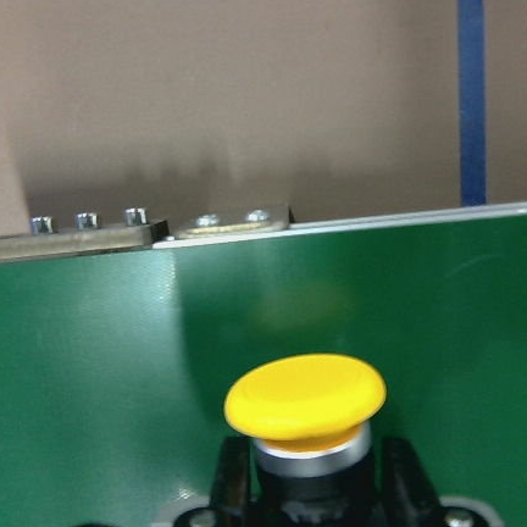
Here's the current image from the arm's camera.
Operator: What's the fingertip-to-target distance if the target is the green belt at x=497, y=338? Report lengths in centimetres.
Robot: 6.4
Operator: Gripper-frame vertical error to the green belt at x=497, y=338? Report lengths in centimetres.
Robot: up 3.5
